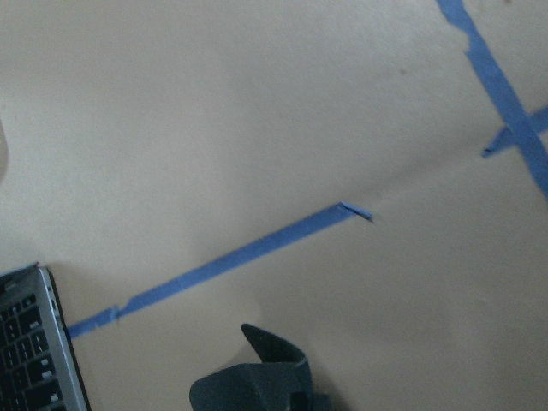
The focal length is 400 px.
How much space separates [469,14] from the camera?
0.628ft

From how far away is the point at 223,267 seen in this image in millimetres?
240

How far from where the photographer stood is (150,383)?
26.1 cm

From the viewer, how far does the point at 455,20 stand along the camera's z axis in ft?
0.637

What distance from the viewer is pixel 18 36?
339 mm

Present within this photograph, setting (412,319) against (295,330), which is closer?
(412,319)

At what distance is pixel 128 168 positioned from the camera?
0.917 ft

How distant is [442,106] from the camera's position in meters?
0.195

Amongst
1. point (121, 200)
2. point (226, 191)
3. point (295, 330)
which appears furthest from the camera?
point (121, 200)

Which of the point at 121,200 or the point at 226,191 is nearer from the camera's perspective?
the point at 226,191

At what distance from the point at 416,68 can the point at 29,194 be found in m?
0.305

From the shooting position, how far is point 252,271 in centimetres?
23.1

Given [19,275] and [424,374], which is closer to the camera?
[424,374]

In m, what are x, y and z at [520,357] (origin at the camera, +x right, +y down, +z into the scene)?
(0.110, 0.069, 0.176)

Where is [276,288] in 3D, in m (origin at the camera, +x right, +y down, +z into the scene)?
(0.001, 0.048, 0.224)

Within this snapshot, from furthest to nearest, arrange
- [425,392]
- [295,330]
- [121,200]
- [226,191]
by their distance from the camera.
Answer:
[121,200], [226,191], [295,330], [425,392]

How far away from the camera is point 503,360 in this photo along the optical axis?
17.9cm

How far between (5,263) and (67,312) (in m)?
0.084

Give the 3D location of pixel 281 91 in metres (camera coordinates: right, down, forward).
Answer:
(0.004, -0.066, 0.232)

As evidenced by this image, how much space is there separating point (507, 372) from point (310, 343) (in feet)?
0.307

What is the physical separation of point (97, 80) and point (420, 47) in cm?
22.9

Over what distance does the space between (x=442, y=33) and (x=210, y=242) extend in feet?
0.562

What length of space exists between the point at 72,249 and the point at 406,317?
24.3 centimetres
